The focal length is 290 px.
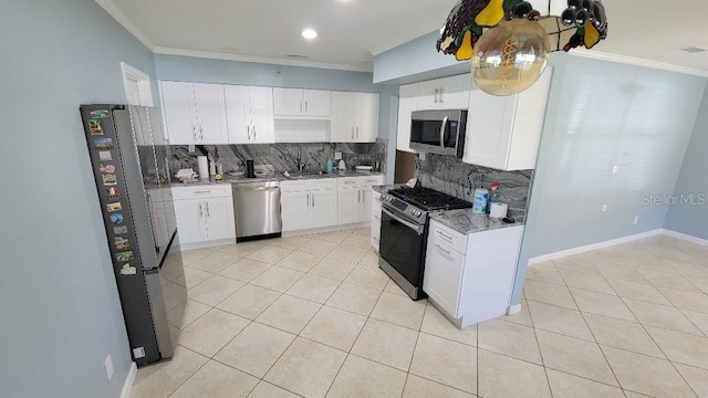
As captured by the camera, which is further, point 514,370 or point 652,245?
point 652,245

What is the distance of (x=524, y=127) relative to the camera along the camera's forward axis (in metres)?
2.26

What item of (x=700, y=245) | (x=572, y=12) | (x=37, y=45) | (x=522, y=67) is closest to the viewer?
(x=572, y=12)

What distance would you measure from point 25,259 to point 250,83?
3424 millimetres

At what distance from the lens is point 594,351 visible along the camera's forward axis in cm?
234

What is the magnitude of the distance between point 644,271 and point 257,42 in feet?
17.7

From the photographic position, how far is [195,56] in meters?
3.71

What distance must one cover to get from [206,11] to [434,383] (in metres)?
3.26

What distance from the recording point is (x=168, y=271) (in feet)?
7.44

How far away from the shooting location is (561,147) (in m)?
3.36

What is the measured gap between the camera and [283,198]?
13.9ft

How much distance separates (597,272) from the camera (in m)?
3.60

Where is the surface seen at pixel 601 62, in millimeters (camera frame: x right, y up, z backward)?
(2757, 1523, -3275)

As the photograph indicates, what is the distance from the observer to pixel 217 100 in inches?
154

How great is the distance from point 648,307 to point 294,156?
15.3 ft

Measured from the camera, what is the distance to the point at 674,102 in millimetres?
4047

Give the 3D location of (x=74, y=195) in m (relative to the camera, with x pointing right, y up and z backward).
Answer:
(-1.43, 0.02, -1.50)

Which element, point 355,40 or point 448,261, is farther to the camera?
point 355,40

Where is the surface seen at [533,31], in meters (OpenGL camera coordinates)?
(0.62, 0.58, -1.02)

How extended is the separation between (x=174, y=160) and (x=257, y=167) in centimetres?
111

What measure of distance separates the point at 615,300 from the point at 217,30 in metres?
4.84

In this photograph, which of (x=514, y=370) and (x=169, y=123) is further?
(x=169, y=123)

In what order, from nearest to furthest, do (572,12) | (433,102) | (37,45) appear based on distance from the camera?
(572,12), (37,45), (433,102)
